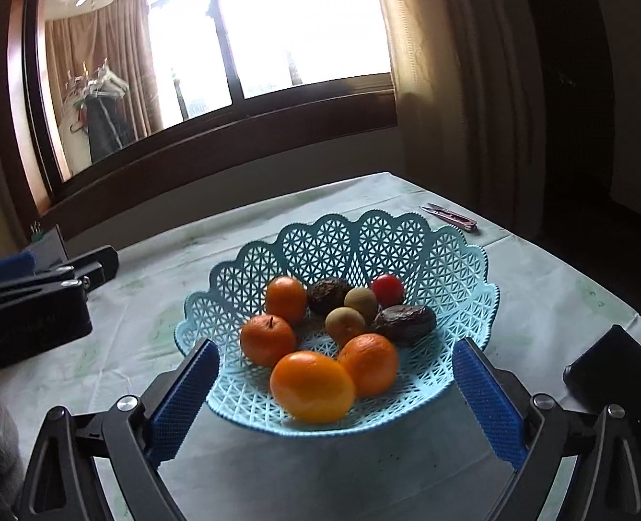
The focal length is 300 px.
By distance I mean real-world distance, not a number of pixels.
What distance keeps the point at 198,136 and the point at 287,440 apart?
75.2cm

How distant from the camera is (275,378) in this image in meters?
0.14

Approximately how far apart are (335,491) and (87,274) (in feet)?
0.54

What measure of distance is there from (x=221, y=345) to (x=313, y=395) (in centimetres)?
9.7

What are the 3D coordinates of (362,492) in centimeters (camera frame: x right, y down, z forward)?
(2.0, 12.1, 11.8)

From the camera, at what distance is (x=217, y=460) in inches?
5.80

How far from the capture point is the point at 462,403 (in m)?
0.15

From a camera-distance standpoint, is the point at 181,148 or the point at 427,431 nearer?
the point at 427,431

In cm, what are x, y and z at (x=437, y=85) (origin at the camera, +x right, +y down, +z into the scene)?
(31.2, -47.5, 65.3)

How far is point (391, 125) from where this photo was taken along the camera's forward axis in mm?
800

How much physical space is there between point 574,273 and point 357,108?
0.73 m

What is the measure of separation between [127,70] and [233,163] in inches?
72.78

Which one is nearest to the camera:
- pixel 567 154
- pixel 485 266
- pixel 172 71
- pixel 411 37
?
pixel 485 266

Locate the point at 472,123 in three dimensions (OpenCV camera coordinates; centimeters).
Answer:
(40.0, -36.6, 65.0)

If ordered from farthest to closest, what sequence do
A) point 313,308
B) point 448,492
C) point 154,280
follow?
point 154,280 → point 313,308 → point 448,492

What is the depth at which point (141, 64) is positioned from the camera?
1.54m

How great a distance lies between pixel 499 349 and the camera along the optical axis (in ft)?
0.56

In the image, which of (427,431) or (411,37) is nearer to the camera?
(427,431)

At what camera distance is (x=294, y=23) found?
0.69 m

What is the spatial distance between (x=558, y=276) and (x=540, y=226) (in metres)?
1.27

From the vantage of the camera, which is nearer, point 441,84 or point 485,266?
point 485,266

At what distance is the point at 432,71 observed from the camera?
0.64 metres

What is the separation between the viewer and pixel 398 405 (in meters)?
0.14
